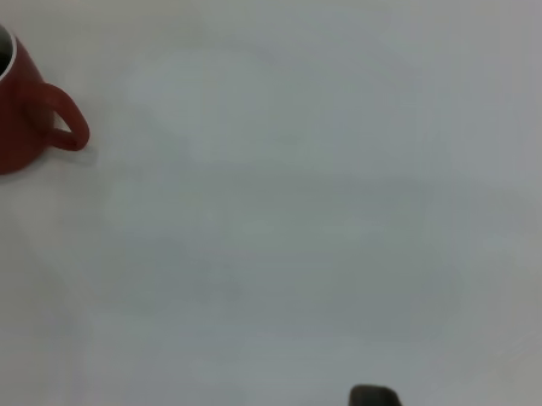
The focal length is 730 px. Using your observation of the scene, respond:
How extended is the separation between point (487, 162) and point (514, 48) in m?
0.123

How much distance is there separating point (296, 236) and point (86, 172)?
6.77 inches

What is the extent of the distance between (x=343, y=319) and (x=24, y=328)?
222 mm

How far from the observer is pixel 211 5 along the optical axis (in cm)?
66.5

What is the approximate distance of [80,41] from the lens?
63.9 centimetres

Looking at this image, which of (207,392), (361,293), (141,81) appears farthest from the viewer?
(141,81)

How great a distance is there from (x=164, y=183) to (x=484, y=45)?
0.989 feet

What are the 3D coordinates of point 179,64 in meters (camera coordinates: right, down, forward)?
(-0.078, -0.117, 0.629)

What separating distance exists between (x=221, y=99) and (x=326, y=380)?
250mm

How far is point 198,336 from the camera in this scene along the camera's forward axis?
0.504m

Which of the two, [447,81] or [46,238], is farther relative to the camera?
[447,81]

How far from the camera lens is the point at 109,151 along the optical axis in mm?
581

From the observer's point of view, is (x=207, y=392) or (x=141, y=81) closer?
(x=207, y=392)

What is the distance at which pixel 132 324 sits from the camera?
0.508 meters

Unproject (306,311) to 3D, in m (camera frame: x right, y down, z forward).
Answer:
(0.025, 0.076, 0.516)

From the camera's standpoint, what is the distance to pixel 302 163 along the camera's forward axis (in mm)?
580

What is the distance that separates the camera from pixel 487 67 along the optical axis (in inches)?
24.99

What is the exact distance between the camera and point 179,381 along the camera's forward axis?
48.8 cm

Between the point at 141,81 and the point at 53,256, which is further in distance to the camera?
the point at 141,81

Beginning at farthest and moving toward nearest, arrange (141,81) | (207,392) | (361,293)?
(141,81) → (361,293) → (207,392)

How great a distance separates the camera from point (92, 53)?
0.632 meters

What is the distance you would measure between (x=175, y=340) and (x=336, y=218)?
152 millimetres

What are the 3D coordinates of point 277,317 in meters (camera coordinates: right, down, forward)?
(0.004, 0.080, 0.513)
